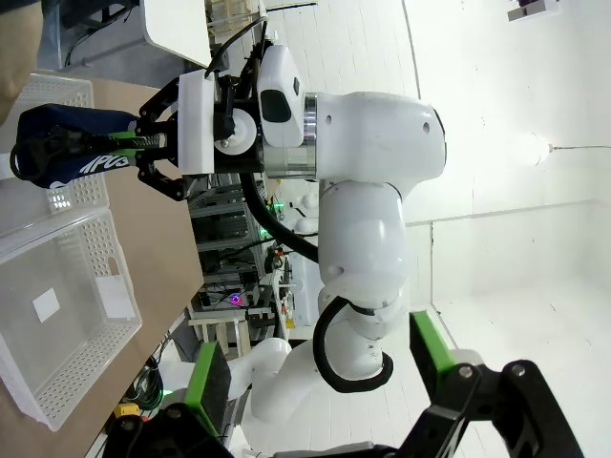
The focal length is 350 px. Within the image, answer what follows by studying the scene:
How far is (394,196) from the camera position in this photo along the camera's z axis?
1.130 feet

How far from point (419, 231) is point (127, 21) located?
412.2 centimetres

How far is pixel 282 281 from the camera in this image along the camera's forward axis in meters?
2.730

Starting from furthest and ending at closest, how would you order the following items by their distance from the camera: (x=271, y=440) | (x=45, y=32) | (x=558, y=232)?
(x=558, y=232) > (x=271, y=440) > (x=45, y=32)

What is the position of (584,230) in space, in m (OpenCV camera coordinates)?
(4.260, -0.061, 4.089)

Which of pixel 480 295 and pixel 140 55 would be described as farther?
pixel 480 295

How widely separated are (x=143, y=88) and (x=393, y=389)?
129.74 inches

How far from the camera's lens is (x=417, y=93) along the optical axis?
3901mm

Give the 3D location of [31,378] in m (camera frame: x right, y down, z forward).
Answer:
(-0.376, 0.197, 0.336)

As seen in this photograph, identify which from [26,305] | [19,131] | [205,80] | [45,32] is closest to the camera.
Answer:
[205,80]

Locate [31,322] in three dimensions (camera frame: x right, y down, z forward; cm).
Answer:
(-38.4, 12.4, 36.3)

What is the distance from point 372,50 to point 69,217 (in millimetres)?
4180

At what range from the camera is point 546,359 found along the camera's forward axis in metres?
3.036

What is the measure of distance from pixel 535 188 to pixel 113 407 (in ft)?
16.655

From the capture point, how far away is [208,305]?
2748 millimetres

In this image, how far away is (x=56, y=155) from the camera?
25.8 cm

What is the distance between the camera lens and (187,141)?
0.762 feet

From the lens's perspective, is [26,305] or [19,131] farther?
[26,305]

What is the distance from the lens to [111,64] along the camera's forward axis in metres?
1.810

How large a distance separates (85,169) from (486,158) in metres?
4.632

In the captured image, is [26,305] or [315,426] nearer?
[26,305]

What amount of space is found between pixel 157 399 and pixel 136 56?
2.402 m

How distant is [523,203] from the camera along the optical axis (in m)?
4.147
